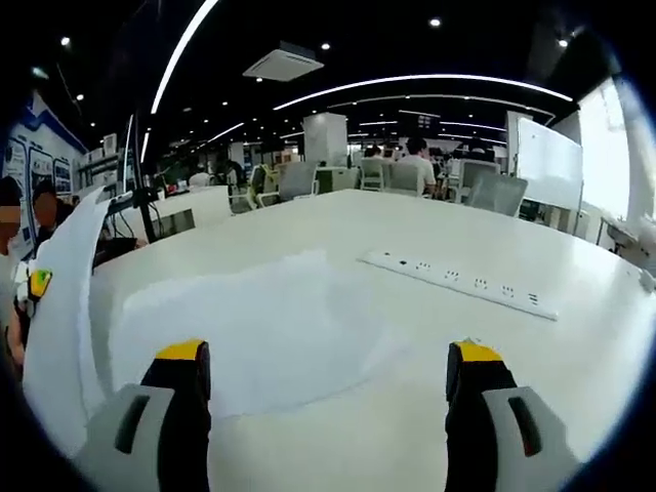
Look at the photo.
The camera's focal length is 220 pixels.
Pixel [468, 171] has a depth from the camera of 162.1 cm.
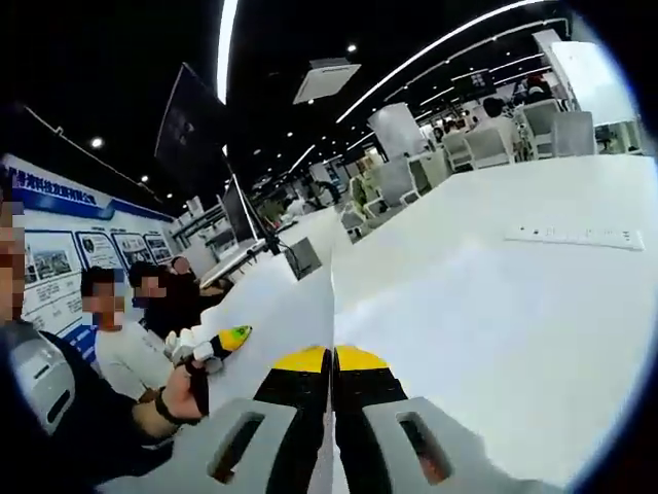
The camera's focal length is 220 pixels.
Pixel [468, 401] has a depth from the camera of 13.4 cm.
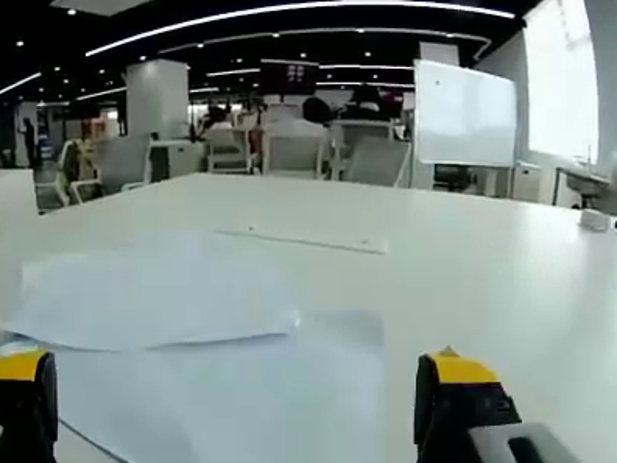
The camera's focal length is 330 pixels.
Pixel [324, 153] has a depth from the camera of 248.4 cm.
